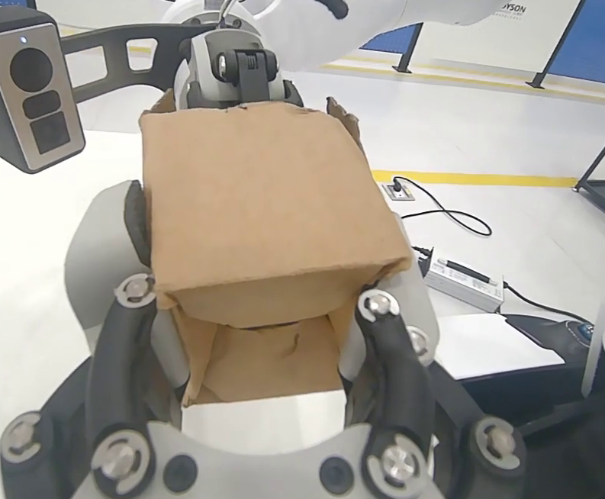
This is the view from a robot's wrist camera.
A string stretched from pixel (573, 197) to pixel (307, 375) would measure 94.5 in.
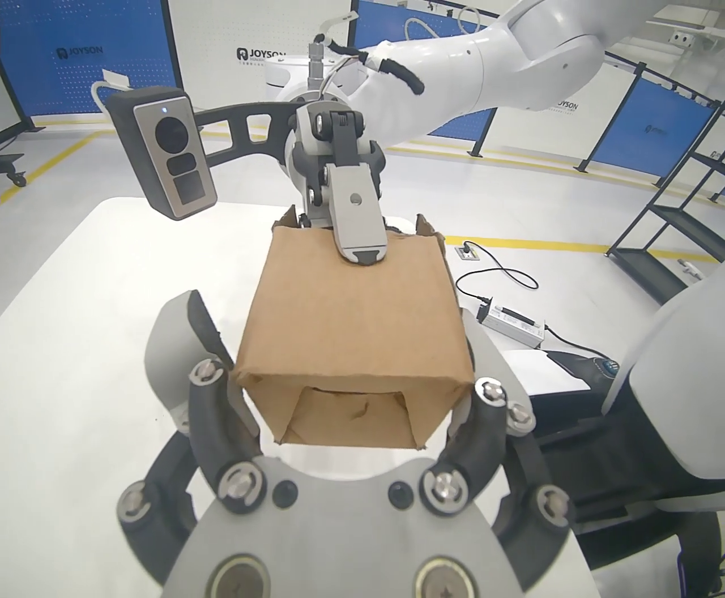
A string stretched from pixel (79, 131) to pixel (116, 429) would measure 135.9 in.
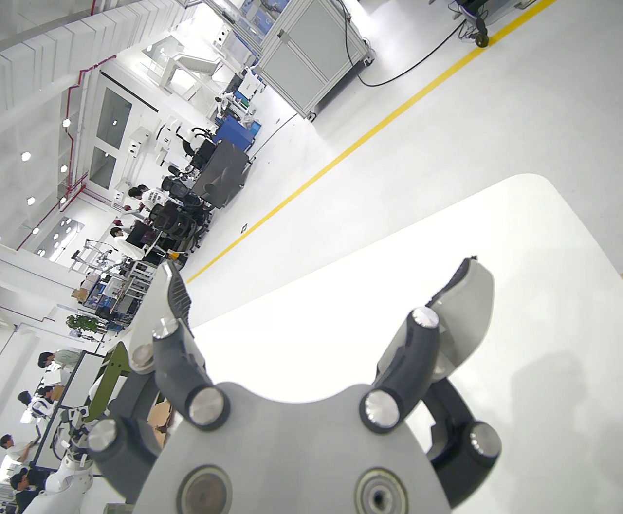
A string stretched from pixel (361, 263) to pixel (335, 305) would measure 3.1 in.
